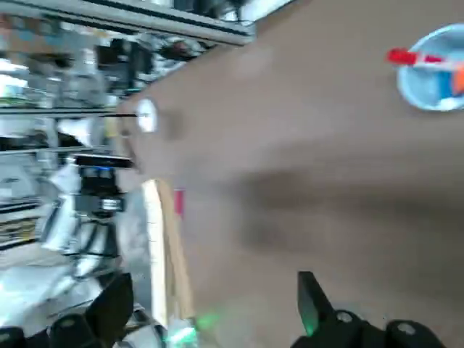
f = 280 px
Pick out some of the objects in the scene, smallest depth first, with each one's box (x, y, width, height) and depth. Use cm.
red and white marker: [386, 49, 78, 23], 32.2 cm
blue object: [436, 71, 19, 28], 34.4 cm
wooden board: [119, 180, 75, 147], 34.8 cm
light blue bowl: [397, 23, 67, 89], 35.7 cm
white round disc: [136, 99, 21, 34], 113.4 cm

